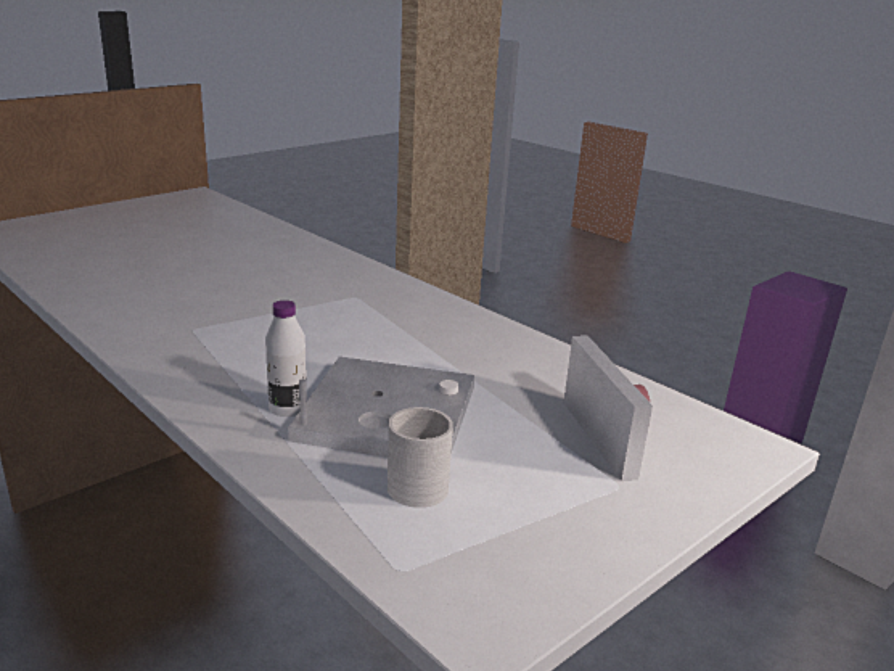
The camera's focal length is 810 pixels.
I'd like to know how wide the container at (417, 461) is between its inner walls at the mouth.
Around 2.6 inches.

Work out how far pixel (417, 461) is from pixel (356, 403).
Around 8.5 inches.

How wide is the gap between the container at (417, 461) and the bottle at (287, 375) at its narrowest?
Around 7.5 inches.

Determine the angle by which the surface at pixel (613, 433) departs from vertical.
Around 0°.

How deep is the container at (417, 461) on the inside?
Around 3.4 inches.

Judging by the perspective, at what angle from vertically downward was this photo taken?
Around 65°.

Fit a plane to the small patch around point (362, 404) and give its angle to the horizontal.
Around 2°.

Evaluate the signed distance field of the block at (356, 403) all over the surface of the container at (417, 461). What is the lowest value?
Around 0.7 inches.

